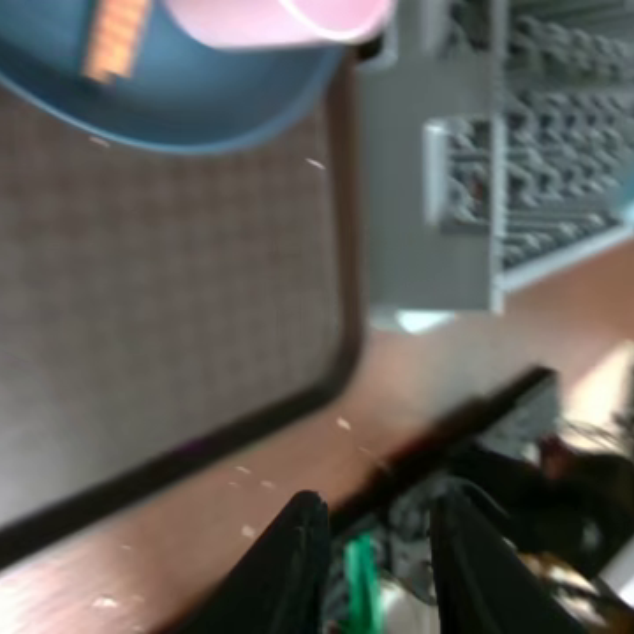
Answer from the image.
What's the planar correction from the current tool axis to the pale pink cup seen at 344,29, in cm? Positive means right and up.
[-1.1, 7.6]
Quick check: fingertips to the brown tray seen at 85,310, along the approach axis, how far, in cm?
15.4
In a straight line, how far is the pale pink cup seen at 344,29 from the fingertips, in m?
0.193
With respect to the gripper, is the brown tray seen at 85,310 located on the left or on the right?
left
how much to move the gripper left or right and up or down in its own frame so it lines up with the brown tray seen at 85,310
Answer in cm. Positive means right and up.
[-12.6, -3.4]
